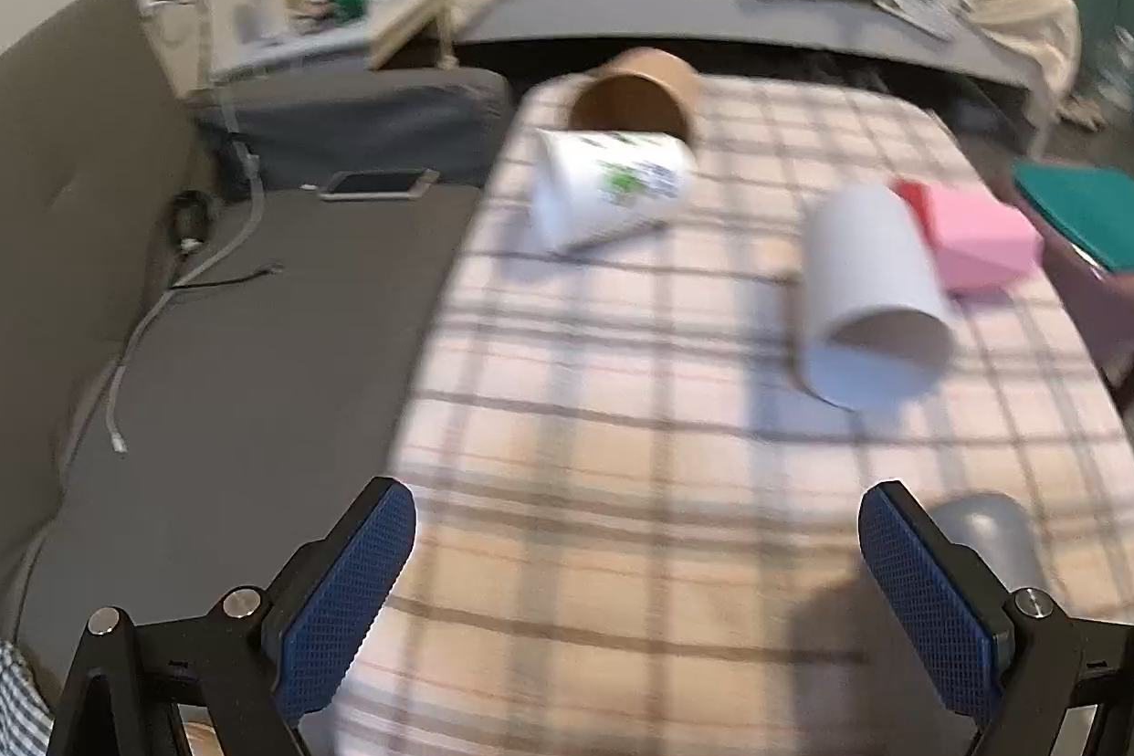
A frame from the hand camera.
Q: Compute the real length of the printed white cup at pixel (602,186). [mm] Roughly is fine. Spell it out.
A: ninety-four millimetres
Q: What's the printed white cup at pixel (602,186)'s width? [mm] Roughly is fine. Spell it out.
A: sixty millimetres
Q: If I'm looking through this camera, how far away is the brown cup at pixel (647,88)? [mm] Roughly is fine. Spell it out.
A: three hundred thirty-one millimetres
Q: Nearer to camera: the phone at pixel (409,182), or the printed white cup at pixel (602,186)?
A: the printed white cup
